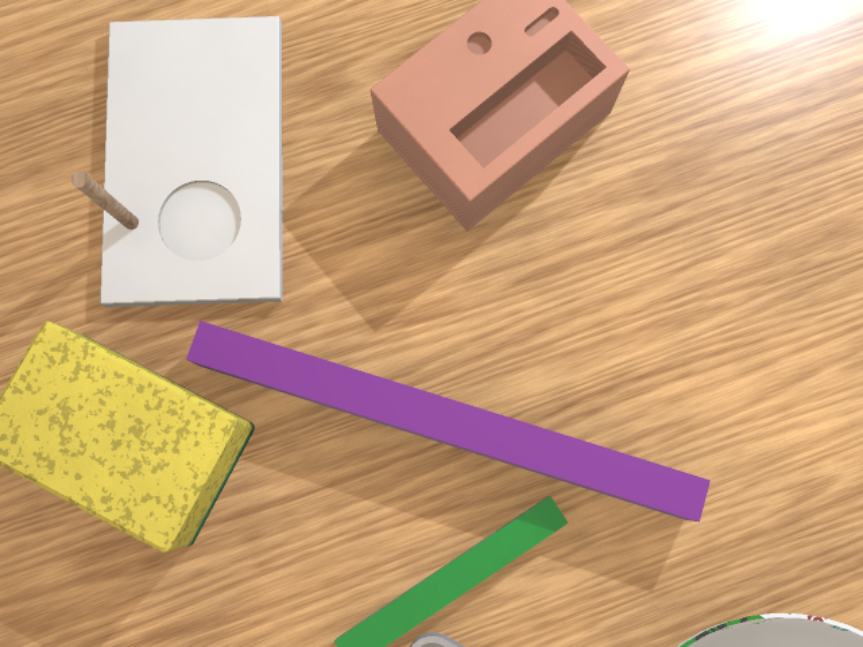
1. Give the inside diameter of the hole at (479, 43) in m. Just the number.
0.01
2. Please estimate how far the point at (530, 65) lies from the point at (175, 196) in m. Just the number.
0.17
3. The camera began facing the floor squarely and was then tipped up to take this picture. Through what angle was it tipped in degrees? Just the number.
10
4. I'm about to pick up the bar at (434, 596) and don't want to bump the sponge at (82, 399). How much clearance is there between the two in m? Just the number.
0.07
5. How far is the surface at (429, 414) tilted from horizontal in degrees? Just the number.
0
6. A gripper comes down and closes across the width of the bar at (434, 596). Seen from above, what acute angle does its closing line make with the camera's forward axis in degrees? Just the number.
33
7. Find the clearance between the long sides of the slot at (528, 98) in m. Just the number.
0.02
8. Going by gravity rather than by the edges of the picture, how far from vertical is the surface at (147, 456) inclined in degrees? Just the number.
90
